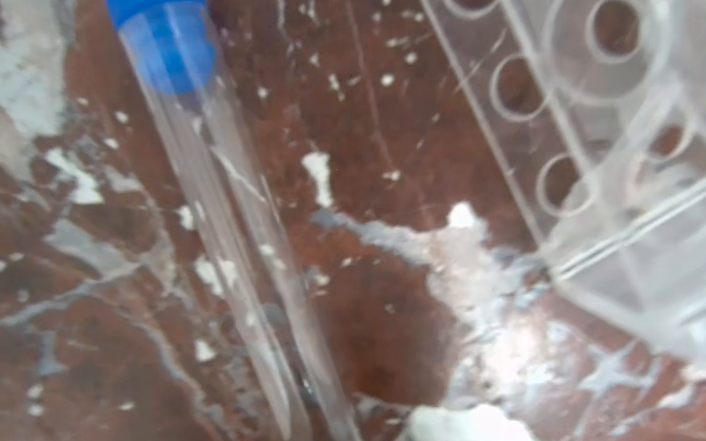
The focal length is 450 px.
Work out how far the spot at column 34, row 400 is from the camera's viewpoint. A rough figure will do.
9 cm.

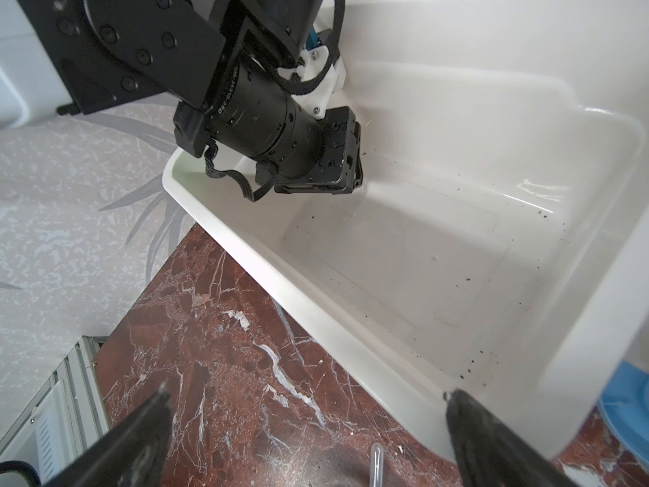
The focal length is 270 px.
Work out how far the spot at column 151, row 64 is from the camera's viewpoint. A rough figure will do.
12 cm.

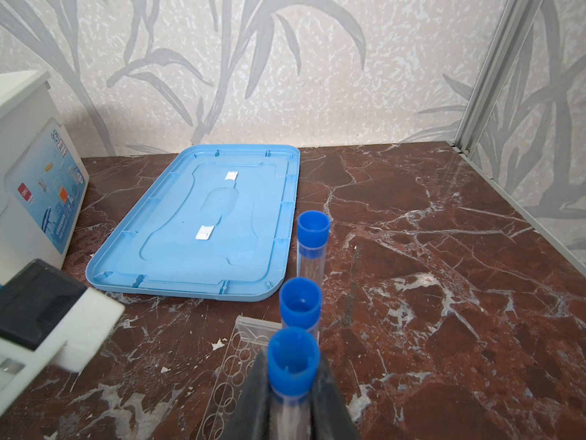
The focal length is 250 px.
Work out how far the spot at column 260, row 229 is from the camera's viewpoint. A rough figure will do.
35 cm.

